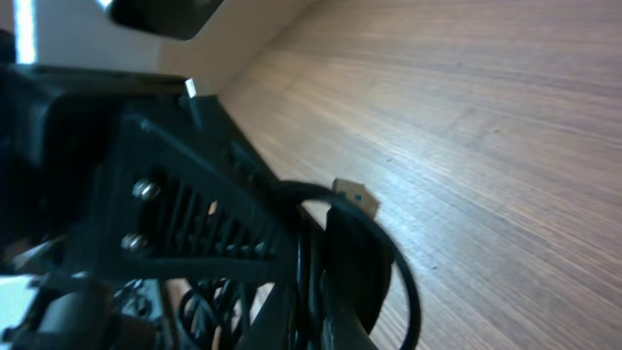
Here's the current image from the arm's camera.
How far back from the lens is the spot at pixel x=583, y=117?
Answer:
0.289 meters
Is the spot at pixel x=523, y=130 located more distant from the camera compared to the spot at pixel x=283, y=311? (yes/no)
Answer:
Yes
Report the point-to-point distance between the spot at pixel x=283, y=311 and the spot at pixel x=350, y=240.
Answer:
0.040 meters
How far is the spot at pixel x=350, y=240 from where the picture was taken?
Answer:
0.102 meters
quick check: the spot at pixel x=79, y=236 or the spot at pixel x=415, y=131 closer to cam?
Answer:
The spot at pixel x=79, y=236
